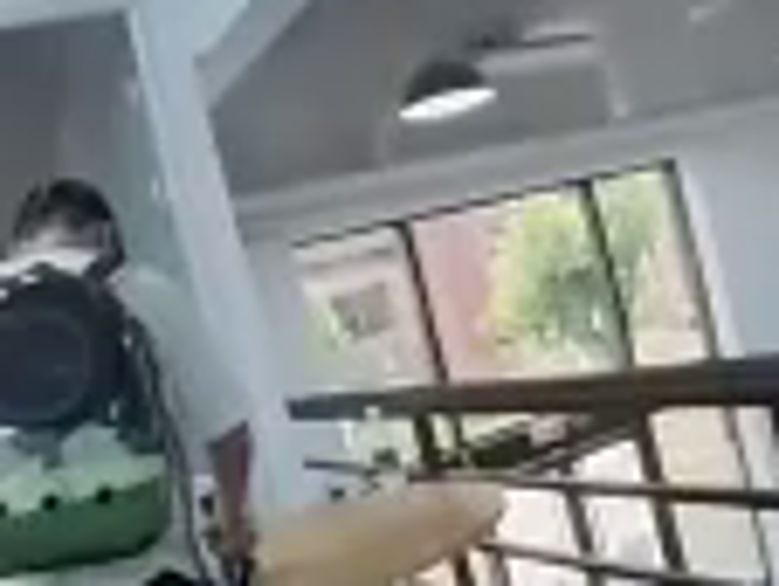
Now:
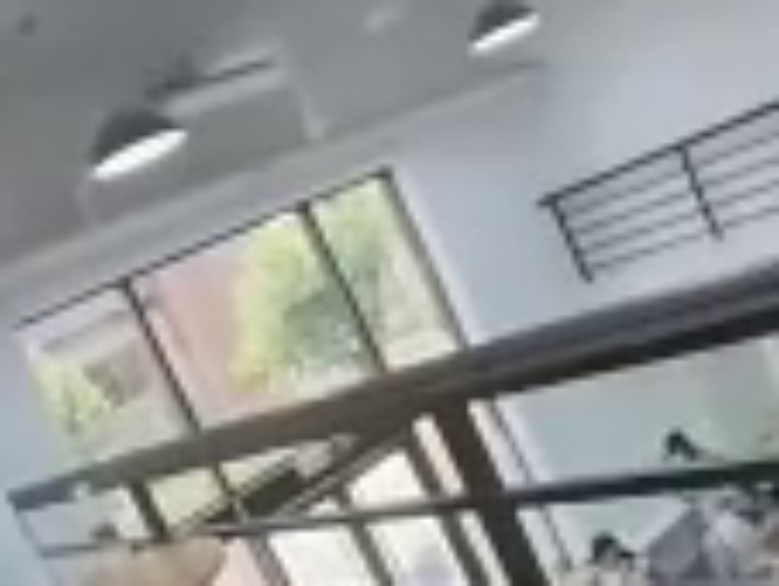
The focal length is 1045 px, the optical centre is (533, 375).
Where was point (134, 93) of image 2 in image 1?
[452, 43]
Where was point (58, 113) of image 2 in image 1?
[377, 51]
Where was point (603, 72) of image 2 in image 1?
out of view
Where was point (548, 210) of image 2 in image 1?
out of view
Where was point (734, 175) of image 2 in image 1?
out of view
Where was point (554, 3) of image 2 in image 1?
out of view
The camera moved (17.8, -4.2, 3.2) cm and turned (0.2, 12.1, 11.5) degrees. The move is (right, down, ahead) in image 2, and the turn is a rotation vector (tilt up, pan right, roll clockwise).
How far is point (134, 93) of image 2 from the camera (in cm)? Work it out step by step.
Same point in image 1: (452, 43)
Lens distortion: too large to triangulate
Estimated depth ≈ 529.8 cm
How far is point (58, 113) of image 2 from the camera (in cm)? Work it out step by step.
Same point in image 1: (377, 51)
Lens distortion: too large to triangulate
Estimated depth ≈ 503.7 cm
